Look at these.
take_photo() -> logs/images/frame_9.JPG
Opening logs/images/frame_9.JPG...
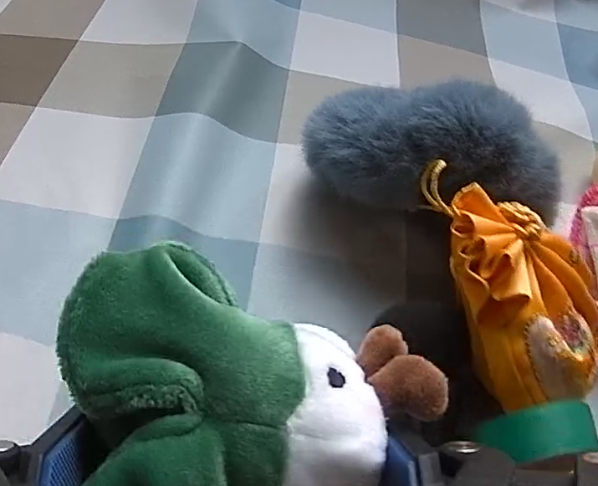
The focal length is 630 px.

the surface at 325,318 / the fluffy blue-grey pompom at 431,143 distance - 7.7 centimeters
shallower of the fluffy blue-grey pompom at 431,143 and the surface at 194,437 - the surface at 194,437
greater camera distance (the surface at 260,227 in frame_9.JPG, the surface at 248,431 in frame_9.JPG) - the surface at 260,227 in frame_9.JPG
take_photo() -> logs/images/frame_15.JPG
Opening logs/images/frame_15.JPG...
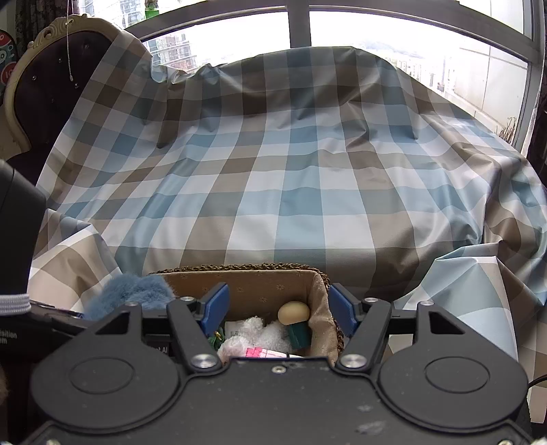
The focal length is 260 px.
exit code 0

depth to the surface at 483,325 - 13.5 centimeters
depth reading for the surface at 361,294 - 31.0 centimeters
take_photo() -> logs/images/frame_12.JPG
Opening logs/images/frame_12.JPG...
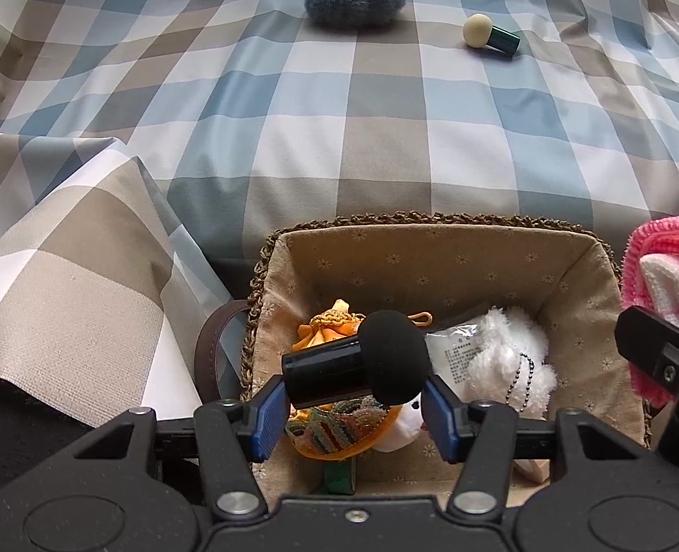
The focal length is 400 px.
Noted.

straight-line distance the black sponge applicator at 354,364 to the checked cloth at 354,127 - 21.2 centimeters
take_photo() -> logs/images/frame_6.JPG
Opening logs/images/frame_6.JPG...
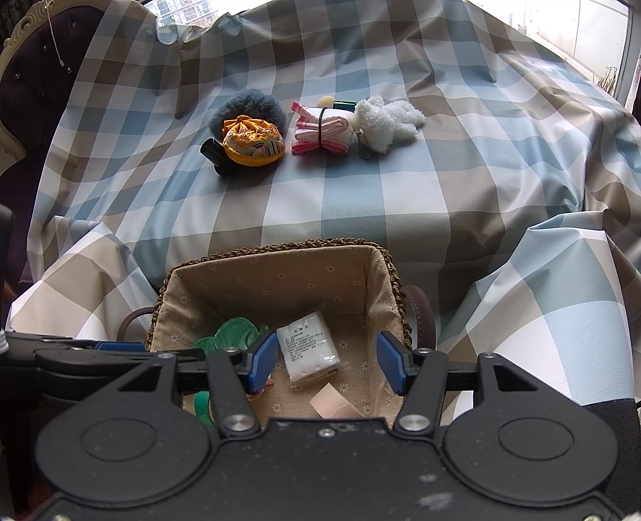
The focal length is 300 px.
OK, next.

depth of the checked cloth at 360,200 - 29.8 centimeters
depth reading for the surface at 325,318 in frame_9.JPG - 24.0 centimeters
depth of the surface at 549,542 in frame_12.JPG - 4.3 centimeters
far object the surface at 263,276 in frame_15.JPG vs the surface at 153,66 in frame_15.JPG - the surface at 153,66 in frame_15.JPG
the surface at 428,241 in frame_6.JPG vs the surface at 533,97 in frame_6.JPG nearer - the surface at 428,241 in frame_6.JPG
